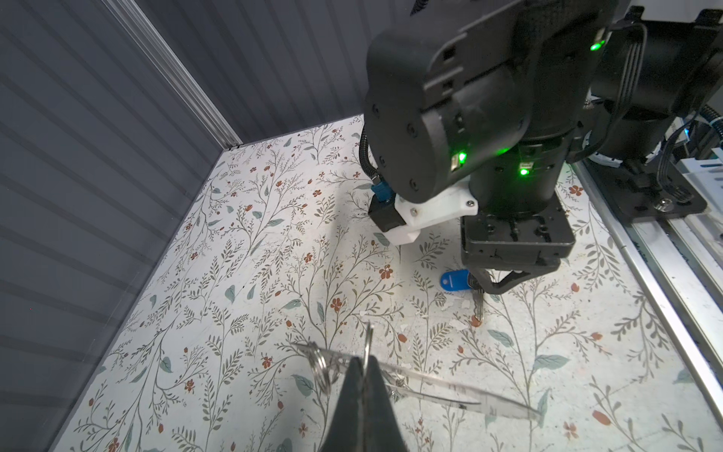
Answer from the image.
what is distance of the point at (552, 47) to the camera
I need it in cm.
~11.6 cm
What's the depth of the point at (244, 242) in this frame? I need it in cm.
~45.3 cm
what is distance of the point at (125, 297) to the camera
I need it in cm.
~47.2 cm
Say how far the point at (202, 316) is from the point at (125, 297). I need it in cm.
~21.3 cm
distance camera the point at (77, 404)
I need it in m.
~0.379 m
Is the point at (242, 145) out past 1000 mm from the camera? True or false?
false
